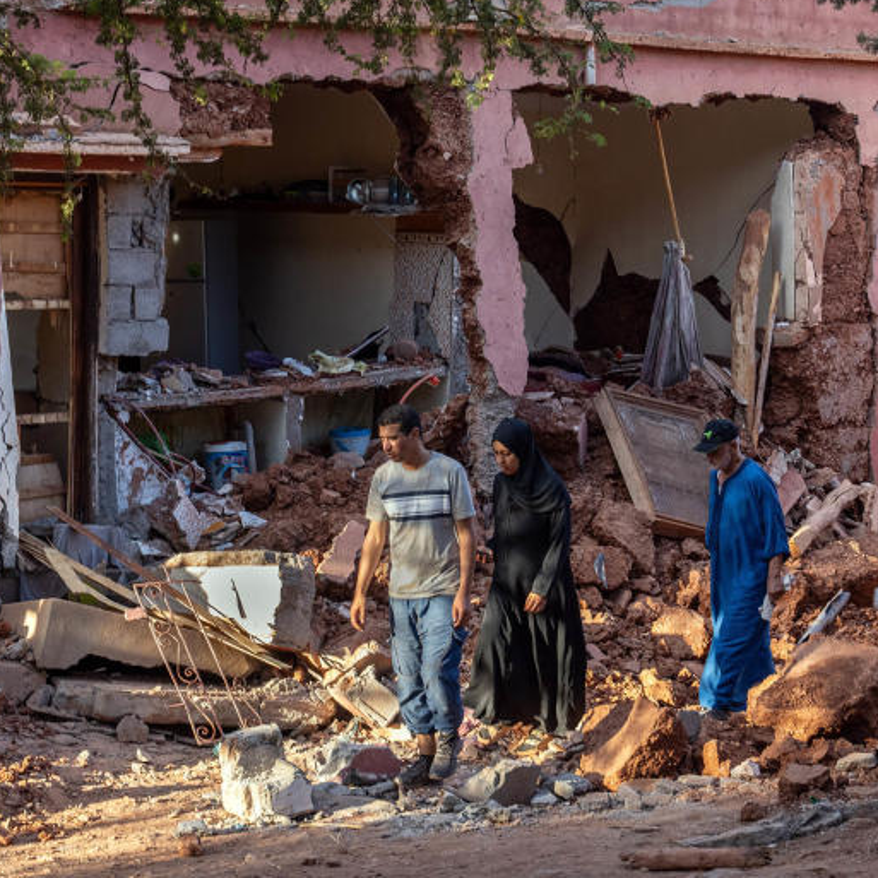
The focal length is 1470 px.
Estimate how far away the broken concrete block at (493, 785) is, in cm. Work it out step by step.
Opposite edges: (458, 786), (535, 794)
Real size ≈ 33.5 cm
Apparent size = √((535 - 458)² + (794 - 786)²) = 77 px
Distance = focal length · real size / apparent size = 1470 · 33.5 / 77 = 639.5 cm
